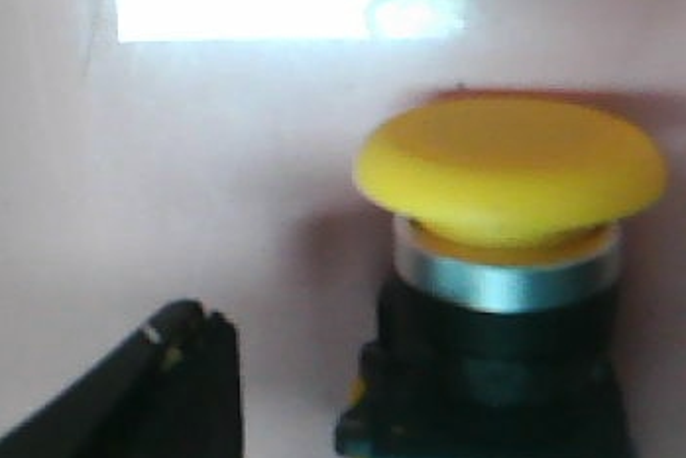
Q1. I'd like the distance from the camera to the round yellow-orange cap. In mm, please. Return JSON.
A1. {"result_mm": 112}

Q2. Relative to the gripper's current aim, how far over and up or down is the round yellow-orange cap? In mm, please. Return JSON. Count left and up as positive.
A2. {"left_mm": 0, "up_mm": 24}

